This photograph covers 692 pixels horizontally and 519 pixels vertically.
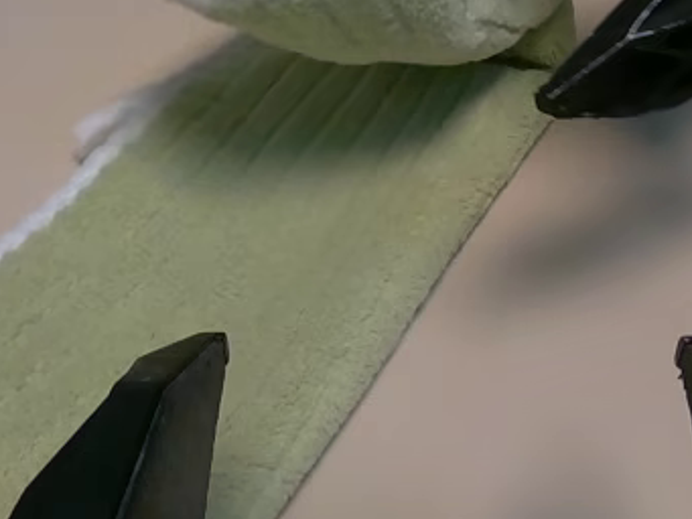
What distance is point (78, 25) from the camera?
0.330 m

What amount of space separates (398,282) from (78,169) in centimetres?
11.9

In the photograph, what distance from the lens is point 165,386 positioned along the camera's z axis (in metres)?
0.100

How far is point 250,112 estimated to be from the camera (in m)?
0.266

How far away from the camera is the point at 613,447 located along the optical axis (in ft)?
0.613

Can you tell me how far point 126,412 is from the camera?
95 mm

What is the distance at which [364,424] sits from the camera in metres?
0.197

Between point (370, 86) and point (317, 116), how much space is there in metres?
0.024

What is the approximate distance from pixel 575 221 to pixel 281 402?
0.103 meters

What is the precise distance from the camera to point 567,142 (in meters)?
0.258

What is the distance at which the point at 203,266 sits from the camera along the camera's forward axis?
22.2cm

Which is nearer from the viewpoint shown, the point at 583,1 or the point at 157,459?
the point at 157,459

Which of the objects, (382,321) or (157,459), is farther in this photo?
(382,321)

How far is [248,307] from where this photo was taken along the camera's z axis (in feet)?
0.702

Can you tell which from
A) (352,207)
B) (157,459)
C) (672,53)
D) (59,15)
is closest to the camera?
(157,459)

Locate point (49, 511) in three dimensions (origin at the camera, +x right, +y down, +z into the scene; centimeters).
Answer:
(-2.9, 2.5, 7.9)

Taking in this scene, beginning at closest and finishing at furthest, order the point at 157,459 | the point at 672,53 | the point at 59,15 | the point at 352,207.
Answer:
1. the point at 157,459
2. the point at 672,53
3. the point at 352,207
4. the point at 59,15

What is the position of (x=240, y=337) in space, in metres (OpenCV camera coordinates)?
(-0.027, 0.021, 0.208)

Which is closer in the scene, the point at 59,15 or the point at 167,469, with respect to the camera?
the point at 167,469

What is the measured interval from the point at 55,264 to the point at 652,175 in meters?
0.179

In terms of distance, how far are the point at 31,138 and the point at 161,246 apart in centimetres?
8.8

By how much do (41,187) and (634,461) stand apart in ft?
0.646

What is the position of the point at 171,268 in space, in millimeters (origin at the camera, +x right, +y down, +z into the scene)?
(-48, 3, 221)
